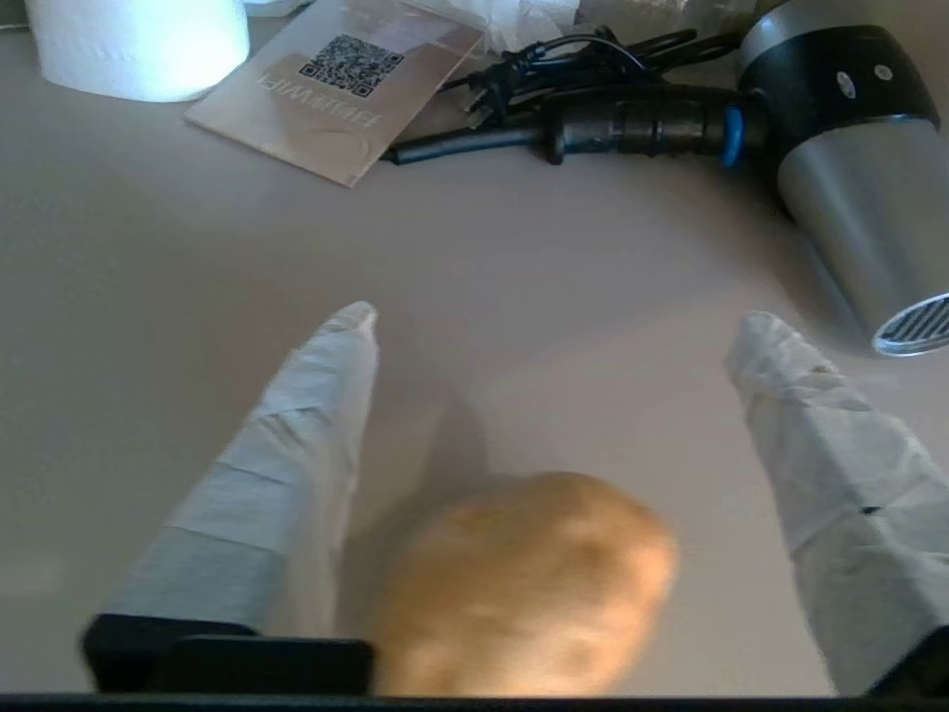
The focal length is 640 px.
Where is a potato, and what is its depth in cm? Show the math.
Pixel: (528, 584)
Edges: (388, 584), (670, 584)
Size in pixels = 670 - 388 = 282 px
Real size ~ 9.1 cm
Distance = focal length * real size / size in pixels = 640 * 9.1 / 282 = 20.7 cm
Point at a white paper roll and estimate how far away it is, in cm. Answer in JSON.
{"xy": [146, 50], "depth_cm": 34.6}
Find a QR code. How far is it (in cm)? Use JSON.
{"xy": [353, 65], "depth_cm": 38.4}
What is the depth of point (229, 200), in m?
0.340
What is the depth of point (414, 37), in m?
0.398
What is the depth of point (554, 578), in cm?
19.3
